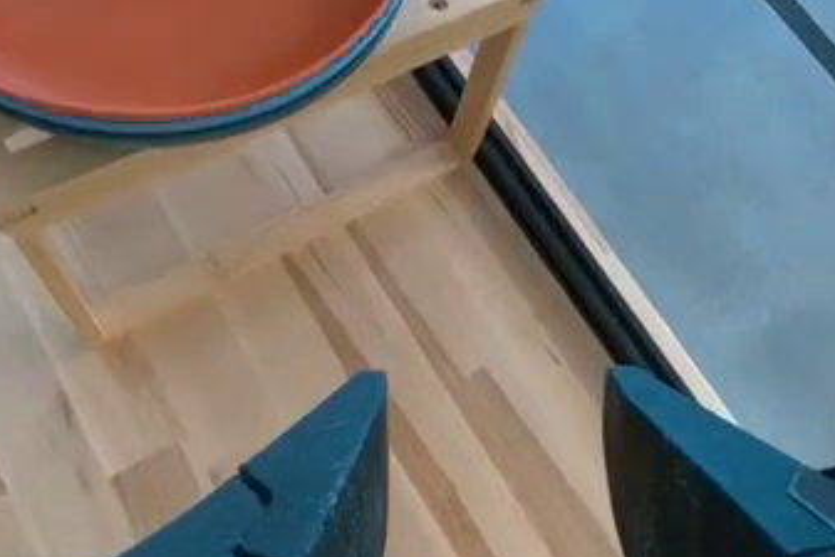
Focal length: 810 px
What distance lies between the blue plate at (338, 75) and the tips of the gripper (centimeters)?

Roughly 20.3 cm.

